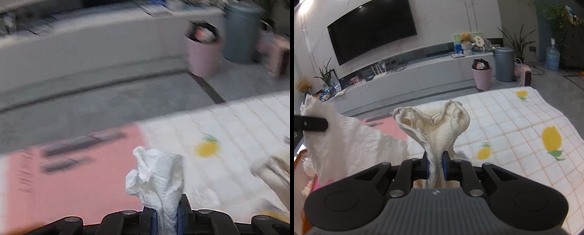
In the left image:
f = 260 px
Operator: At what distance from the camera does the thin white crumpled cloth at (x=158, y=181) appear?
Robot: 0.12 metres
Operator: Relative to the camera, is the pink printed sheet at (x=77, y=170) nearer than point (x=190, y=17)?
Robot: yes
Operator: Estimate how far point (x=190, y=17) lies from the thin white crumpled cloth at (x=158, y=181) in the physical scene.
Robot: 1.64 metres
Operator: Need depth of point (x=176, y=34) from the camera.
Robot: 1.63 metres
Operator: Any idea how far the pink printed sheet at (x=77, y=170) is from point (x=169, y=58)?
Robot: 1.39 metres
